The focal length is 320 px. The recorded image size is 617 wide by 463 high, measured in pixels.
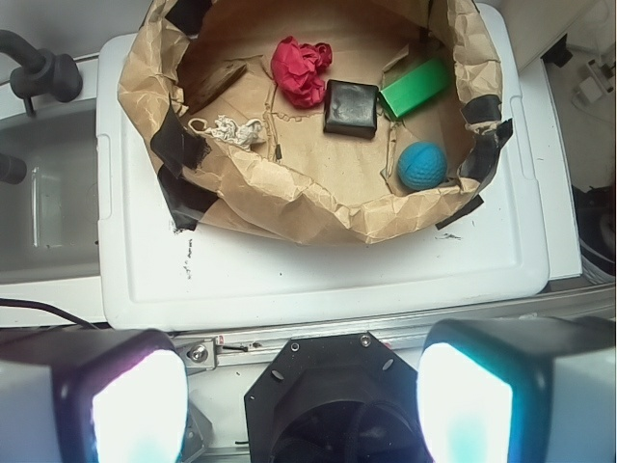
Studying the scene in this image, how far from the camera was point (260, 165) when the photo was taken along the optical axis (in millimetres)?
175

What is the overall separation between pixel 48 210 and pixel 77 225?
0.116 feet

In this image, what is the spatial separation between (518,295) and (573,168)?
0.14m

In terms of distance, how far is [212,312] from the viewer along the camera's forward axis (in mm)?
278

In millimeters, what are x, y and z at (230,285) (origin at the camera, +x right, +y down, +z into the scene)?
(-55, 44, 279)

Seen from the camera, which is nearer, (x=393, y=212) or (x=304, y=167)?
(x=393, y=212)

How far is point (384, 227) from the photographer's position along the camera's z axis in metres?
0.18

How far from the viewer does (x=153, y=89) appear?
208mm

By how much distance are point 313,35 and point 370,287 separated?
0.24 metres

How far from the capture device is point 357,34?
11.53 inches

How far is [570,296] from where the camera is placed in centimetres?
27.3

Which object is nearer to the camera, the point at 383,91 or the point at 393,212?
the point at 393,212

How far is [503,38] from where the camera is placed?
0.29 m

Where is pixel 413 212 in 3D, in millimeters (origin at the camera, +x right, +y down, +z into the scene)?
(69, -13, 181)

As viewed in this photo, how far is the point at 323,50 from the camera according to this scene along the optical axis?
10.68 inches

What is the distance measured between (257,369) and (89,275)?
17.6 cm

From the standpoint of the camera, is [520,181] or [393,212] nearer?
[393,212]

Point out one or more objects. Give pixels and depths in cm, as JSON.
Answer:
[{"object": "red paper", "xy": [301, 68], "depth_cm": 25.2}]
